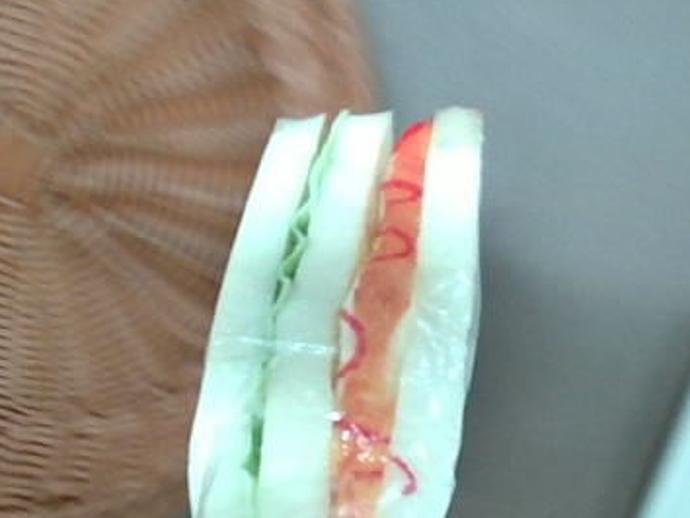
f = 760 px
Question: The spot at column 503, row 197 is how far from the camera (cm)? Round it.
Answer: around 30 centimeters

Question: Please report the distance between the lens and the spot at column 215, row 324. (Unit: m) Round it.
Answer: around 0.14 meters

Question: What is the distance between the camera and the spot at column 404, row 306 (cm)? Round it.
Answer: around 14 centimeters

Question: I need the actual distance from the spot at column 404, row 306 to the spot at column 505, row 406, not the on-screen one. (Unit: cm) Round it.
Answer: around 20 centimeters

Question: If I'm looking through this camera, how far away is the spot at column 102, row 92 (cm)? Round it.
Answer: around 30 centimeters

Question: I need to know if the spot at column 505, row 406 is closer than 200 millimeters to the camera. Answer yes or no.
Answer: no

